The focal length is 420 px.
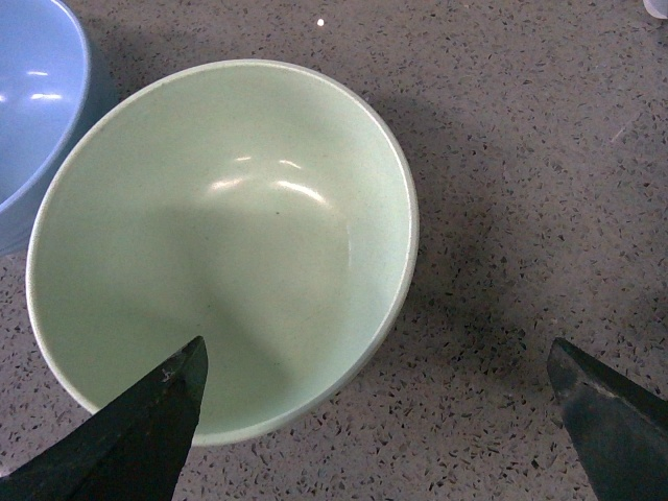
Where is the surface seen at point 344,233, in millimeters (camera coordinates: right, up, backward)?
(5, 10, -184)

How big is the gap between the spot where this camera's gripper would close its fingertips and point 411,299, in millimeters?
80

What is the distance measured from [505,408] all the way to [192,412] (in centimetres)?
12.0

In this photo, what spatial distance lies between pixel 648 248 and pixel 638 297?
22 millimetres

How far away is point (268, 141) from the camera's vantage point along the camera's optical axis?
0.179 m

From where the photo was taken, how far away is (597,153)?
7.28 inches

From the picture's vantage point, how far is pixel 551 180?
18.4cm

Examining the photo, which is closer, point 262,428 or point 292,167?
point 262,428

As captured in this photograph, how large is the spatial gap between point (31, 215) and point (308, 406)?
0.136 m

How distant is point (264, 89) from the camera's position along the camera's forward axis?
6.26 inches

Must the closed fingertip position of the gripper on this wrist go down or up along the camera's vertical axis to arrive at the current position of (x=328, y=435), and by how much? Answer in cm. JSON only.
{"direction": "down", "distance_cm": 4.9}

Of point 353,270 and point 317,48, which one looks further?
point 317,48

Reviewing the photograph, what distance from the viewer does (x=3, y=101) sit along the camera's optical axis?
0.231 meters

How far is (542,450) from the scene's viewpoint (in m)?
0.152

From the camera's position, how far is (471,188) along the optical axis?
0.188 metres

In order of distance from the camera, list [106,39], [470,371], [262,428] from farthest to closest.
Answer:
[106,39] > [470,371] > [262,428]

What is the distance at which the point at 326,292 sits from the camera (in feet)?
0.588

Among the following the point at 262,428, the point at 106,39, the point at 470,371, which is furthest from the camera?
the point at 106,39

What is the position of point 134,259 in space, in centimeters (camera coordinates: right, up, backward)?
(-8.4, -0.2, -17.4)

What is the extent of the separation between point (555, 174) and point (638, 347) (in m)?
0.078

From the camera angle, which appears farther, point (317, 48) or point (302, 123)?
point (317, 48)

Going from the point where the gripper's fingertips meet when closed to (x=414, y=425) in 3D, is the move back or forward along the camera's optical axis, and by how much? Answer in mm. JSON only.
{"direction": "forward", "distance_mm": 60}

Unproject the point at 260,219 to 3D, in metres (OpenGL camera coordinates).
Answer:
(-0.034, 0.017, -0.193)

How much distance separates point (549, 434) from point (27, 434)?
8.58 inches

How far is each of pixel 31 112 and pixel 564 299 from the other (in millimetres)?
289

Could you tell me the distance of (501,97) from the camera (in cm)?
20.1

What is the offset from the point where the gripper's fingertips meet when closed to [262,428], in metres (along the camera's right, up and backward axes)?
(-0.028, -0.025, -0.013)
